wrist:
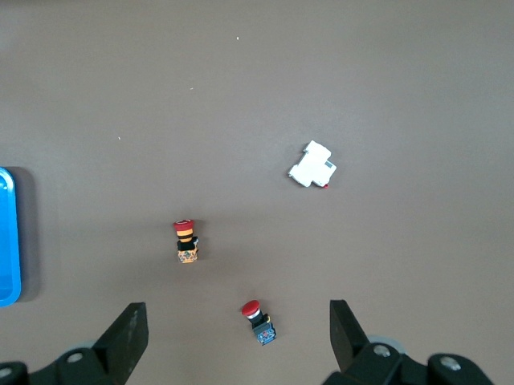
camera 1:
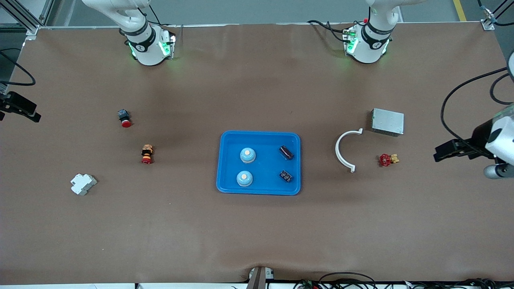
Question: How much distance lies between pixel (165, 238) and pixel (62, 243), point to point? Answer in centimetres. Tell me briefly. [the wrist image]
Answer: My estimate is 20.2 centimetres.

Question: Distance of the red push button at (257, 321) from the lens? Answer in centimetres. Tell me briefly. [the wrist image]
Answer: The depth is 58.8 centimetres.

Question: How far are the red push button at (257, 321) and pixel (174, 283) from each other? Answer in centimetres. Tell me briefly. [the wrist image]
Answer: Roughly 17.7 centimetres in a straight line.

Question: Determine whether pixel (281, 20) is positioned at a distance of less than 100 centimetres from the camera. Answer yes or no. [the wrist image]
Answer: yes

